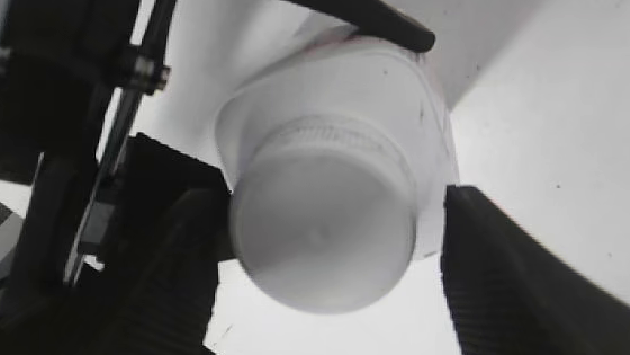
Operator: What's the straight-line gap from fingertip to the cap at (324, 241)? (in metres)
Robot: 0.009 m
